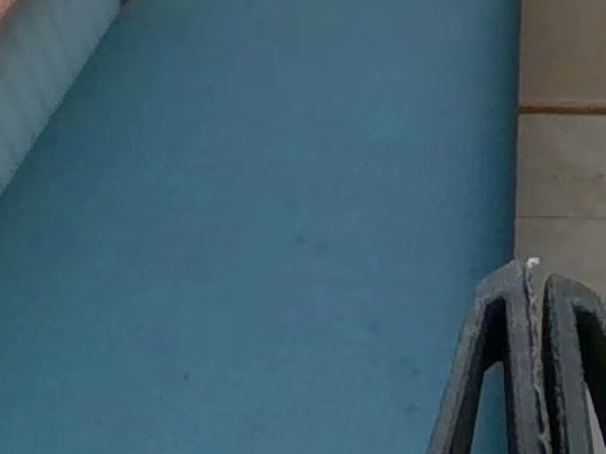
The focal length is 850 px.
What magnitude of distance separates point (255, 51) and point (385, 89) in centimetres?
17.6

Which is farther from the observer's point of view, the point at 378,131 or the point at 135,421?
the point at 378,131

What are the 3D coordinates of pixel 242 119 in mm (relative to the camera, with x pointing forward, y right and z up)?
(935, -58, 110)

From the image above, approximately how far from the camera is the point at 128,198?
0.859m

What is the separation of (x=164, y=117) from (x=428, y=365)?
451 millimetres

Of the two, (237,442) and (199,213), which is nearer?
(237,442)

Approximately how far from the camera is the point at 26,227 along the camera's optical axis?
0.850 metres

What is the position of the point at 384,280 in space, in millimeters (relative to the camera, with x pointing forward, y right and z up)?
(721, 69, -45)

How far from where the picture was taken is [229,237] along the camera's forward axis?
2.599 feet

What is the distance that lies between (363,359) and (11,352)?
0.933ft

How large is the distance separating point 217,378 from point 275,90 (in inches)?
15.78

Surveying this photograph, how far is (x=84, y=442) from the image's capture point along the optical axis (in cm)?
63.9

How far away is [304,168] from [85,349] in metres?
0.274

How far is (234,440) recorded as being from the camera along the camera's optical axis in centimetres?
61.8

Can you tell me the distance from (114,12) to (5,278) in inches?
19.41

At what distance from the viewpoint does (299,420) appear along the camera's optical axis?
623 millimetres

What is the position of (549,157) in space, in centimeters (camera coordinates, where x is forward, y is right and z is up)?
(156.3, 45.7, 13.1)

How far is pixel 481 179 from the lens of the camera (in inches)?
31.87

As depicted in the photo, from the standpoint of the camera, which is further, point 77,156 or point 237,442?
point 77,156

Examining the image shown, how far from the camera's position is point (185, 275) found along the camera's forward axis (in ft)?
2.505

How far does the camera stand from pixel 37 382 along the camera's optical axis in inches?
27.29
